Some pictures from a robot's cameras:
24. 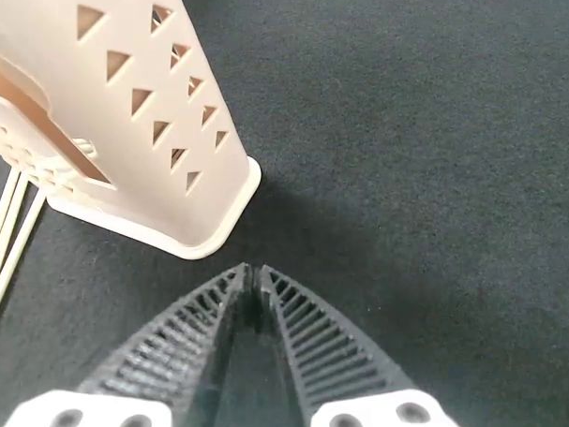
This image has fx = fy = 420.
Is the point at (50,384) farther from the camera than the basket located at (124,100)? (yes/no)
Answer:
Yes
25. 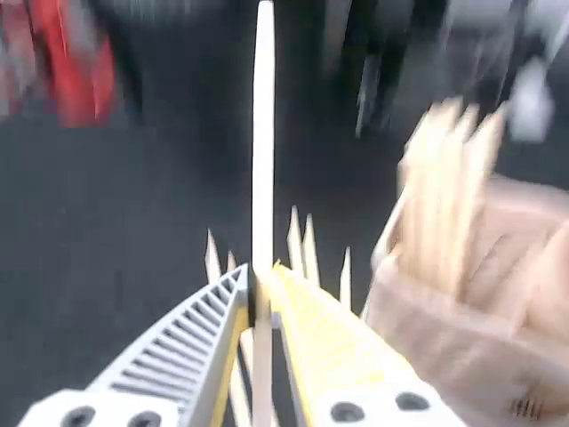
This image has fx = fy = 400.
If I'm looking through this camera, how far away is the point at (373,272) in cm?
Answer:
38.4 centimetres
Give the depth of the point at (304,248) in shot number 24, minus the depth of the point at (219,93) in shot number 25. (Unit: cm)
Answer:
-36.6 centimetres
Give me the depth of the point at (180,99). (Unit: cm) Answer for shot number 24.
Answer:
17.3 centimetres
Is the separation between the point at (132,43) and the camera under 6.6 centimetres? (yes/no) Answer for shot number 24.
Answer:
No
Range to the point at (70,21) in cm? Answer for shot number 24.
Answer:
12.8 centimetres
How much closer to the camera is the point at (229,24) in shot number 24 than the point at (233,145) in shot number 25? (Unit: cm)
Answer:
20.0 centimetres
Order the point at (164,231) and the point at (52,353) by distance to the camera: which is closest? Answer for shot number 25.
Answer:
The point at (52,353)
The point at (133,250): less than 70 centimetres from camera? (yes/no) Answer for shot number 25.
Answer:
Yes
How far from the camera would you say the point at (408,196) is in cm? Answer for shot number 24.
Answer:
19.7 centimetres
